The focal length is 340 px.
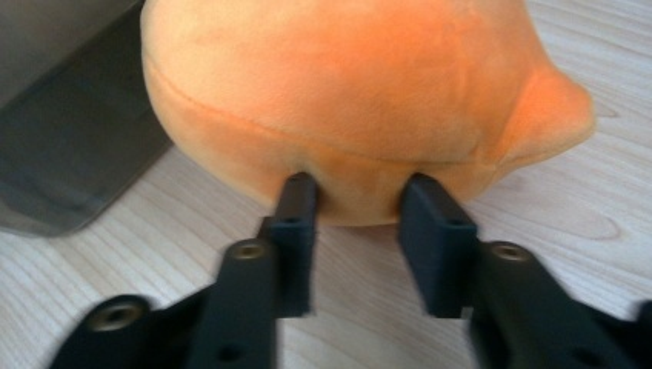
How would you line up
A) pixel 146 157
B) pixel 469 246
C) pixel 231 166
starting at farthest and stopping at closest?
pixel 146 157, pixel 231 166, pixel 469 246

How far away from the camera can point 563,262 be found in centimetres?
13.9

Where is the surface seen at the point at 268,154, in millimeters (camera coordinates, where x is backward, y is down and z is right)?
(-90, -8, -15)

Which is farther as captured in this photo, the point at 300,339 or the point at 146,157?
the point at 146,157

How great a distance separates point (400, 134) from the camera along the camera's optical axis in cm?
8.6

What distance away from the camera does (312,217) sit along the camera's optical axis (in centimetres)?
7.8

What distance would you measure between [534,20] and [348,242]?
18.2cm

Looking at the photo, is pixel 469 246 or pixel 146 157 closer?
pixel 469 246

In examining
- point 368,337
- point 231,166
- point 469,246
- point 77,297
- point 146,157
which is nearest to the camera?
point 469,246

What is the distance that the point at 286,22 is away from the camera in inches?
3.24

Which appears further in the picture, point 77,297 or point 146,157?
point 146,157

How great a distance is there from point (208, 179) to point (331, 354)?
0.10 meters

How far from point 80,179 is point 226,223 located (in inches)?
3.64

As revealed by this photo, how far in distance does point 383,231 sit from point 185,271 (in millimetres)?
94

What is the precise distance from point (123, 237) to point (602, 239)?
220 millimetres

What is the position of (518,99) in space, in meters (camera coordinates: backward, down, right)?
(-0.086, -0.022, 0.050)

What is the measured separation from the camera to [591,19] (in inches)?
7.89

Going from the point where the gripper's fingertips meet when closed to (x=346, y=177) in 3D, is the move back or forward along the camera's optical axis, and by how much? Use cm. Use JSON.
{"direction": "back", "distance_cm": 2.0}

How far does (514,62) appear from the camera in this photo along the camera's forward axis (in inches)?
3.39

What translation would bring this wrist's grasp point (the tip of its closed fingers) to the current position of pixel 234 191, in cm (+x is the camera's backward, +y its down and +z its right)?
(-5.9, -0.3, -5.5)

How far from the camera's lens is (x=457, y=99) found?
8.6cm

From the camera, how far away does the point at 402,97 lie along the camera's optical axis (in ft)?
0.27

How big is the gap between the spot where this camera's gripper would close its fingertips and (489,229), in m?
0.07

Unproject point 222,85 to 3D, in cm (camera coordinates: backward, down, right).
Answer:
(-8.6, -2.5, -2.7)

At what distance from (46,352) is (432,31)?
19.5 centimetres

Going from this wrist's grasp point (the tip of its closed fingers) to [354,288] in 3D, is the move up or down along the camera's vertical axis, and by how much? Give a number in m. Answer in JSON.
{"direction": "down", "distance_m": 0.038}

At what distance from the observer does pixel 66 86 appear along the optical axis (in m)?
0.22
